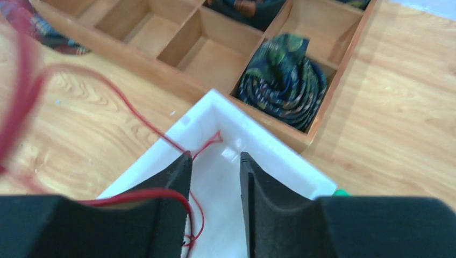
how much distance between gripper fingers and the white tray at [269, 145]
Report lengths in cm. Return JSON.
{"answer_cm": 4.5}
